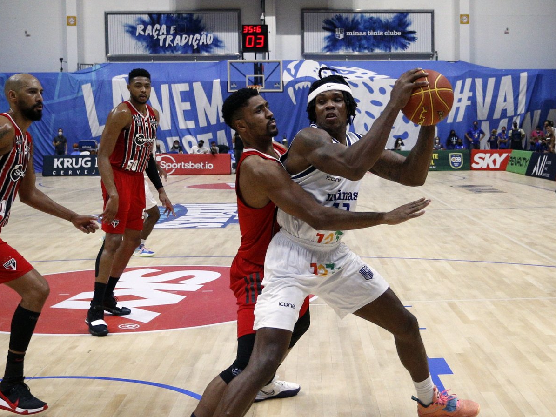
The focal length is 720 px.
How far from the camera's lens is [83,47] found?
28829 mm

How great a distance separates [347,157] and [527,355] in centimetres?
268

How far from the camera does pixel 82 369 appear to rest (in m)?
5.02

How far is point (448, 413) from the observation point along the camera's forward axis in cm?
374

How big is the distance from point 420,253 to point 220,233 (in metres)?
3.41

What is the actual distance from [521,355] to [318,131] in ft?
8.83

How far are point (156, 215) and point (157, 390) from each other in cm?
292

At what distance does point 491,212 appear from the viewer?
42.9 ft

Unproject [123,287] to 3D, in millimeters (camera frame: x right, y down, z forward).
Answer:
(-1528, 788, 7503)

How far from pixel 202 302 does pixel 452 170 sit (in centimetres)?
1929

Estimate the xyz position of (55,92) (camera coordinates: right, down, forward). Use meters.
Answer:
(-7.79, -4.15, 26.53)

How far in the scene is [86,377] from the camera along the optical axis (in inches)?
191

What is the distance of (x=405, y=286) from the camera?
726 cm

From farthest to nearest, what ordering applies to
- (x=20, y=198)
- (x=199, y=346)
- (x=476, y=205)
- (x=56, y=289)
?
(x=476, y=205), (x=56, y=289), (x=199, y=346), (x=20, y=198)

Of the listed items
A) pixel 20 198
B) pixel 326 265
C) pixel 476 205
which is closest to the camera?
pixel 326 265

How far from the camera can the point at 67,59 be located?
28894mm

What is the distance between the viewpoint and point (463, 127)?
26460 millimetres

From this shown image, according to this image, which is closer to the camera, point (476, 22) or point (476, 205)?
point (476, 205)

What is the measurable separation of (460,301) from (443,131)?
22.0 metres

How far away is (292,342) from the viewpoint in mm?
3413

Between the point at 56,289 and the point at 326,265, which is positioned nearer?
the point at 326,265

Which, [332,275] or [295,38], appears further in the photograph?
[295,38]

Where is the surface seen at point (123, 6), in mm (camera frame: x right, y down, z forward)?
(-5918, -7832, 28475)
